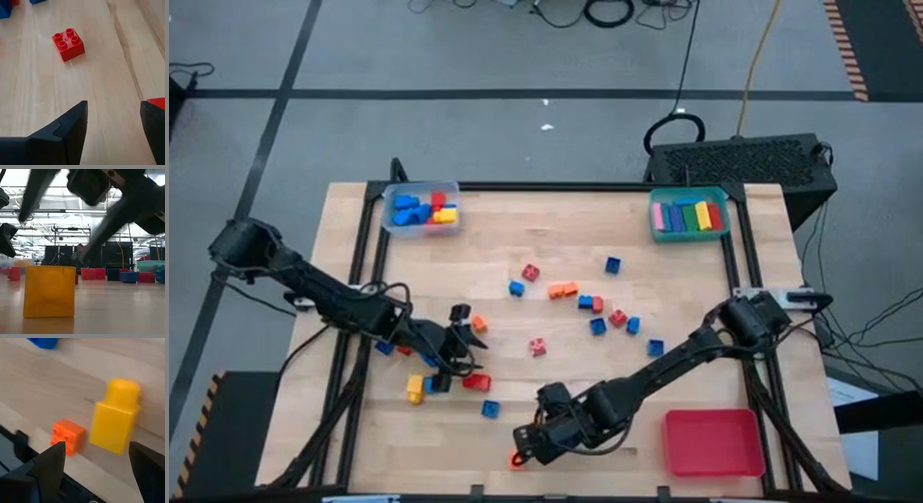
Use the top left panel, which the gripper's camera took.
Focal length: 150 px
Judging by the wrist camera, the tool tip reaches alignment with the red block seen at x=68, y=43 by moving up.
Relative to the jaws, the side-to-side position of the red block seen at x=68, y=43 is 5.0 cm to the left.
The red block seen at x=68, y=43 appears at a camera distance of 18.4 cm.
